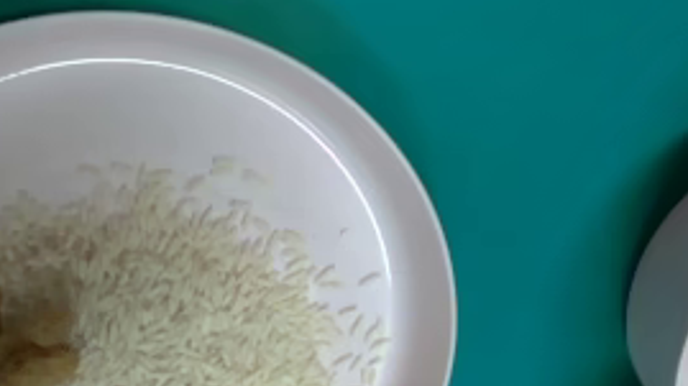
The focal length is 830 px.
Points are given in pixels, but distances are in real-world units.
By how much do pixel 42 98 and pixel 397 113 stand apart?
0.311 feet

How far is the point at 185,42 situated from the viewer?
20.6cm

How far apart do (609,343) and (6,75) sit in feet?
0.668

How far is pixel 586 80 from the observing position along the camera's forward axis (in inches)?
9.73

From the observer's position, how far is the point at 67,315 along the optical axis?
0.213 metres

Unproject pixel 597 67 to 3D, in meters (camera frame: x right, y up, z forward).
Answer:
(0.071, 0.035, 0.246)

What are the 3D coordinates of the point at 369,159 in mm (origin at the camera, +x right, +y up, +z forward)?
(6, 8, 223)

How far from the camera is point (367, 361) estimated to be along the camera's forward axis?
0.251 metres

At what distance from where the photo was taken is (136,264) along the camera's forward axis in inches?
8.66

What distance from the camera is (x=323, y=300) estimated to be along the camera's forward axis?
24.2 cm

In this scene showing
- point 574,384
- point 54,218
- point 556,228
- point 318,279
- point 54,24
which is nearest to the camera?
point 54,24

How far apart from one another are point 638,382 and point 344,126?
5.80 inches

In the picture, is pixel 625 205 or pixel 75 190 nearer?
pixel 75 190

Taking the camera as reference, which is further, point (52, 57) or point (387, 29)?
point (387, 29)

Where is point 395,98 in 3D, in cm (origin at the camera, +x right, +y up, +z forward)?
(1.3, 2.5, 23.4)

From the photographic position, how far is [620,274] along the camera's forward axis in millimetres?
271

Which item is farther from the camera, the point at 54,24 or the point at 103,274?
the point at 103,274

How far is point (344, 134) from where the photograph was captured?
0.219m

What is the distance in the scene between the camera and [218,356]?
229mm

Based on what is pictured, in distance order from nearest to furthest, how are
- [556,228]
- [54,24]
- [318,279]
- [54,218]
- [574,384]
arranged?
[54,24]
[54,218]
[318,279]
[556,228]
[574,384]

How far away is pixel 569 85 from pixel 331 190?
0.244 ft

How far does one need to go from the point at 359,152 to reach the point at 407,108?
23 millimetres

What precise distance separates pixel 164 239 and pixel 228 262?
0.019 meters
